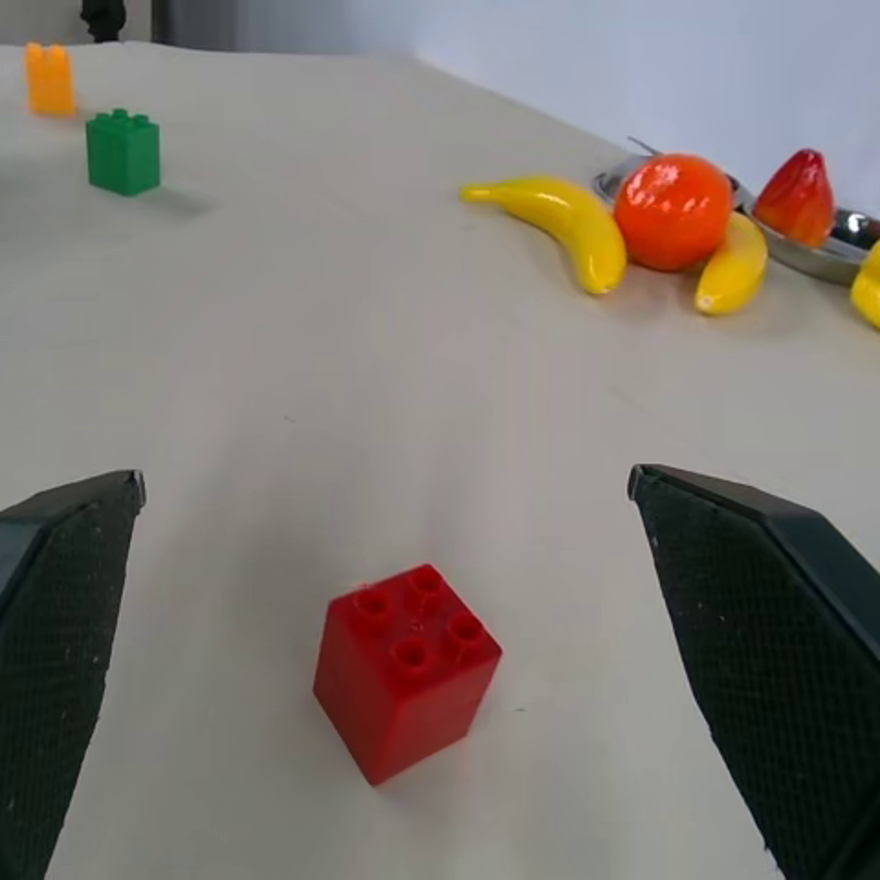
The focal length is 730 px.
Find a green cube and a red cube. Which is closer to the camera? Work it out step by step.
Green cube: at (120, 138), depth ≈ 42.8 cm
Red cube: at (409, 659), depth ≈ 17.1 cm
Compare the depths: 17.1 < 42.8
Closer: red cube
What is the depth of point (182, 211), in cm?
45.4
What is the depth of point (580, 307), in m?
0.43
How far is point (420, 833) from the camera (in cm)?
17.8
